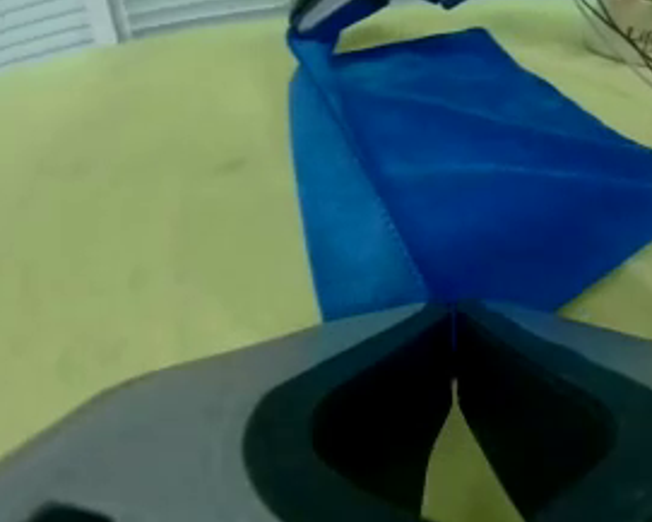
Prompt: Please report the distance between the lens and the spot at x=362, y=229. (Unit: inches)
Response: 7.0 in.

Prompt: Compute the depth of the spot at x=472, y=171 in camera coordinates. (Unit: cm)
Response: Around 18.4 cm.

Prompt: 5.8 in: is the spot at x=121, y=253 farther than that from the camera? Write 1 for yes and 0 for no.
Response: 1

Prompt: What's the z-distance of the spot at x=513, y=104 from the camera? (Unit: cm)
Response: Looks like 22.7 cm.

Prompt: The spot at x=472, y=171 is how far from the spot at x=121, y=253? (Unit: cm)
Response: roughly 19.3 cm

